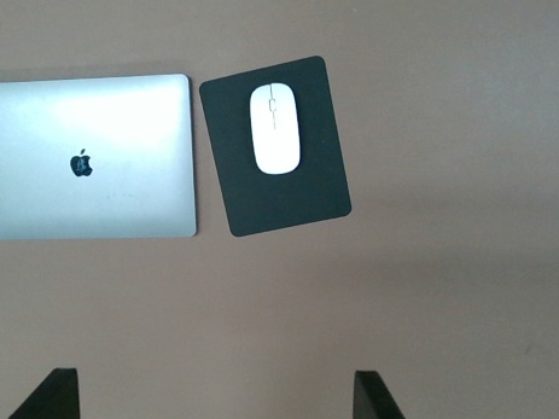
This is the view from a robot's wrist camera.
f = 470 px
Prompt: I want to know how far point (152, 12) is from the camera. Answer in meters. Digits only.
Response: 0.586

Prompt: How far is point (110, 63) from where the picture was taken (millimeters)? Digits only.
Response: 594

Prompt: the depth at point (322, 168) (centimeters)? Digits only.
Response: 61.8

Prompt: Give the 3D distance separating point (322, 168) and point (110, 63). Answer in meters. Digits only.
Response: 0.308

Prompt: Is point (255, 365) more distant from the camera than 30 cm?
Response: Yes

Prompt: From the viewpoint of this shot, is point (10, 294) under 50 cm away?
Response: No

